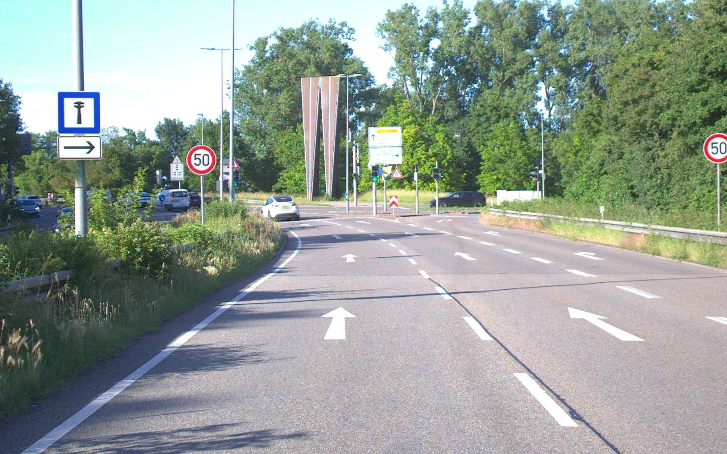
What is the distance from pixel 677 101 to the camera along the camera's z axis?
52447 mm

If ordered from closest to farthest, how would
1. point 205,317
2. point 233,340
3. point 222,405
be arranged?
1. point 222,405
2. point 233,340
3. point 205,317

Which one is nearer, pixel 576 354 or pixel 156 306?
pixel 576 354

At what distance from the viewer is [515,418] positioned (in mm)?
9946

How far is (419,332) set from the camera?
54.2ft

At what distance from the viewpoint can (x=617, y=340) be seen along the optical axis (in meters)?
15.7

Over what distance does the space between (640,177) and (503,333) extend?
43182 millimetres

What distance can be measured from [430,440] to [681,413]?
7.51ft

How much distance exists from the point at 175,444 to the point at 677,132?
4709 centimetres

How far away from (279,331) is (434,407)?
6.33 metres

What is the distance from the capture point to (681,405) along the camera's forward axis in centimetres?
1062

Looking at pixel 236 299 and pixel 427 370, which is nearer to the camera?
pixel 427 370

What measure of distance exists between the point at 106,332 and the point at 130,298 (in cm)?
312

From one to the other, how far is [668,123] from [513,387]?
42996 mm

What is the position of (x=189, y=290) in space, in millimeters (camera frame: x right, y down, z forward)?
(-2655, 960, 20922)

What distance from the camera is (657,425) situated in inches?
381

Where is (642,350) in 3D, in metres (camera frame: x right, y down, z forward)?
(2.98, 1.30, 14.57)

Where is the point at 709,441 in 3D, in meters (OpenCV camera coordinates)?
(2.30, 1.41, 9.08)

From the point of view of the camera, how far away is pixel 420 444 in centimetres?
889

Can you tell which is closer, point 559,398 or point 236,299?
point 559,398

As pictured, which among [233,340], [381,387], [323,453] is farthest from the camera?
[233,340]

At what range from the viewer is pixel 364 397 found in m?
10.9

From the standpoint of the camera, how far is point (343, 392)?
11.2 metres
